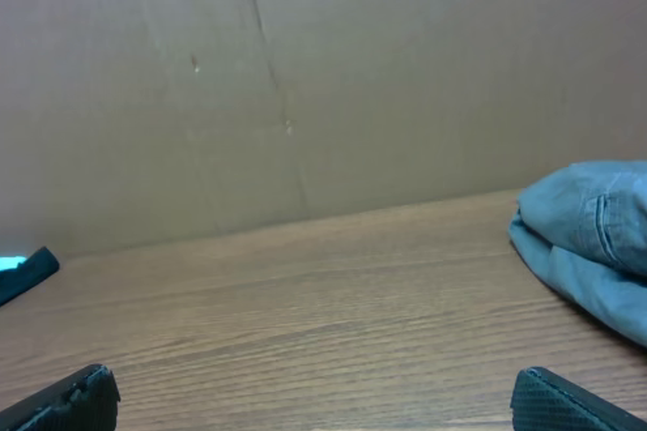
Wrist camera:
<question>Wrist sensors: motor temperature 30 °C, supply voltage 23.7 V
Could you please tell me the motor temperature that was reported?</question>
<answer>30 °C</answer>
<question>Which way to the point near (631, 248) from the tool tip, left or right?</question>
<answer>right</answer>
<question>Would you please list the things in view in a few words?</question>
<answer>Tabletop, blue fabric, gripper fingers, plain upright panel, dark object at left edge</answer>
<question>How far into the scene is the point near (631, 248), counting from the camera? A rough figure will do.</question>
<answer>~12 in</answer>
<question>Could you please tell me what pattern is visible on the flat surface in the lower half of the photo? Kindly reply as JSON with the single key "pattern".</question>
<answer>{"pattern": "wood grain"}</answer>
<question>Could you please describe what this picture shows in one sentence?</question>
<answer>A robot gripper's two dark fingers reach over a mostly empty brown table, with a bundle of blue fabric at the right, part of a dark object at the left edge and a plain upright surface behind.</answer>
